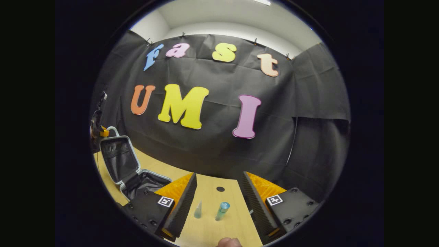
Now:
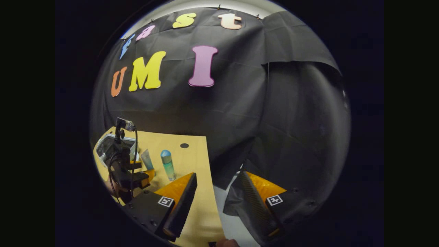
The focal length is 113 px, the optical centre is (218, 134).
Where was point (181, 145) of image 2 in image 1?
[217, 188]
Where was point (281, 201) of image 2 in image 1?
on the gripper
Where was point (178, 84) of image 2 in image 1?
[221, 132]
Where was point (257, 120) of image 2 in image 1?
[283, 168]
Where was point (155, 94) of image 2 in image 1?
[193, 135]
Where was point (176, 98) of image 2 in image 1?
[215, 144]
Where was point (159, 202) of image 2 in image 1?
on the gripper
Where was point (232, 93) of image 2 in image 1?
[267, 144]
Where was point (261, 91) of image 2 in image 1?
[290, 142]
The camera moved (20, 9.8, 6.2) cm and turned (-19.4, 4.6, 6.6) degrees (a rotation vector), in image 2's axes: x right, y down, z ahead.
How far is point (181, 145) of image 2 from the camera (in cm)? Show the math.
Match in image 1: (217, 188)
Lens distortion: too large to triangulate
Depth ≈ 70.1 cm
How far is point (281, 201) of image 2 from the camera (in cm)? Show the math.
Match in image 1: it moves with the camera, so can't triangulate
Depth ≈ 6.2 cm
